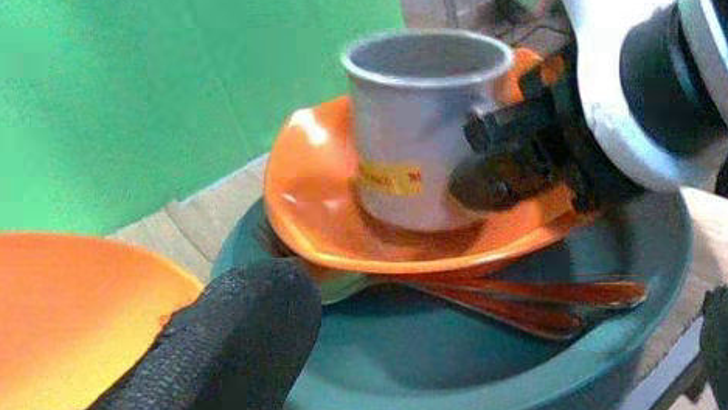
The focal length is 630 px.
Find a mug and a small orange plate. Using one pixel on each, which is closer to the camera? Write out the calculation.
Mug: pixel (419, 81), depth ≈ 26.0 cm
Small orange plate: pixel (315, 213), depth ≈ 31.0 cm
Compare the depths: 26.0 < 31.0
Closer: mug
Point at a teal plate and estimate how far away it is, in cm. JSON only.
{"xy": [402, 364], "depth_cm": 28.3}
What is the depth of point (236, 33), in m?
0.421
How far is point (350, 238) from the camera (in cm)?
30.5
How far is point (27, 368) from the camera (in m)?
0.246
